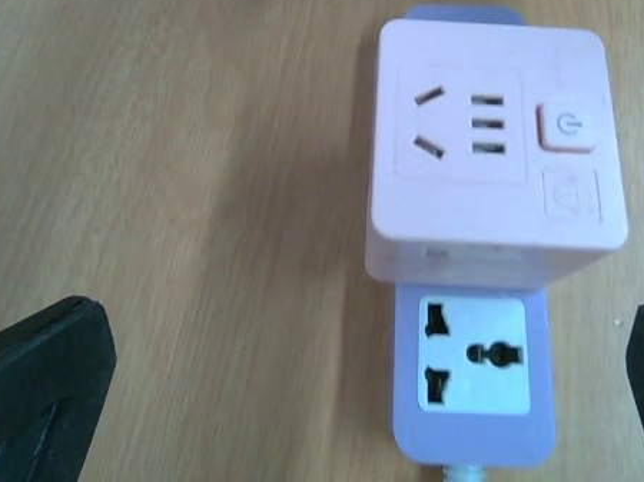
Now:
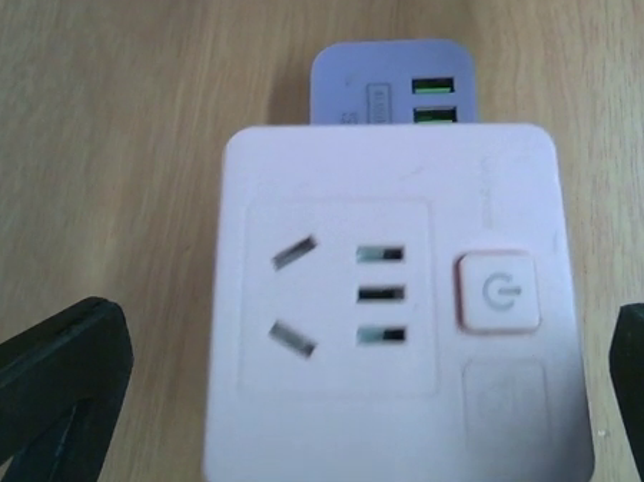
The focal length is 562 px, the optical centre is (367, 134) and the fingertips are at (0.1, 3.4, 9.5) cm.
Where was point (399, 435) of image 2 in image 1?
[501, 206]
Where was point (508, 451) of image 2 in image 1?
[573, 220]
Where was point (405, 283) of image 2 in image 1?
[504, 118]
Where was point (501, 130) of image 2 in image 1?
[567, 33]
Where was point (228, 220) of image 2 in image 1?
[384, 73]
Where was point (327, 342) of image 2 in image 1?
[452, 150]
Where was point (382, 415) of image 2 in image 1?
[489, 194]
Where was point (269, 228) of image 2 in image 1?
[412, 79]
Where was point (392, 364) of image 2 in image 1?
[496, 165]
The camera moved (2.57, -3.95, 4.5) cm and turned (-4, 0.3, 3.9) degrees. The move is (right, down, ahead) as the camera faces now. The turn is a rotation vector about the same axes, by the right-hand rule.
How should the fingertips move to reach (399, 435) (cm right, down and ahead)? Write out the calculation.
In image 1: (501, 206)
Lens distortion: small
With the camera's turn undone = (501, 206) rotated by (4, -0.3, -3.9) degrees = (500, 157)
Disparity in y = 157 - 435 = -278 px
Pixels from centre = 157 - 134 = 23 px
Depth = (focal length · move down - pixels from centre · move ahead) / disparity = (562 · (-3.95) - 23 · 4.5) / (-278) = (-2219.9 - 103.5) / (-278) = -2323.4 / (-278) = 8.4 cm
Right of the camera = (x - centre x) · depth / focal length = (399 - 367) · 8.4 / 562 = 0.5 cm
Down from the camera = (y - centre y) · depth / focal length = (435 - 134) · 8.4 / 562 = 4.5 cm
From the fingertips = (right, down, depth) - fingertips = (0.5, 4.5, 8.4) - (0.1, 3.4, 9.5) = (0.4, 1.1, -1.1) cm
Would closing now pinch that exact spot? yes
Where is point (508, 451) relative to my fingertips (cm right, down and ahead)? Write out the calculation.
In image 1: (573, 220)
Lens distortion: small
With the camera's turn undone = (573, 220) rotated by (4, -0.3, -3.9) degrees = (572, 166)
Disparity in y = 166 - 451 = -285 px
Pixels from centre = 166 - 134 = 32 px
Depth = (focal length · move down - pixels from centre · move ahead) / disparity = (562 · (-3.95) - 32 · 4.5) / (-285) = (-2219.9 - 144) / (-285) = -2363.9 / (-285) = 8.3 cm
Right of the camera = (x - centre x) · depth / focal length = (508 - 367) · 8.3 / 562 = 2.1 cm
Down from the camera = (y - centre y) · depth / focal length = (451 - 134) · 8.3 / 562 = 4.7 cm
From the fingertips = (right, down, depth) - fingertips = (2.1, 4.7, 8.3) - (0.1, 3.4, 9.5) = (2.0, 1.3, -1.2) cm
Would closing now pinch that exact spot? maybe
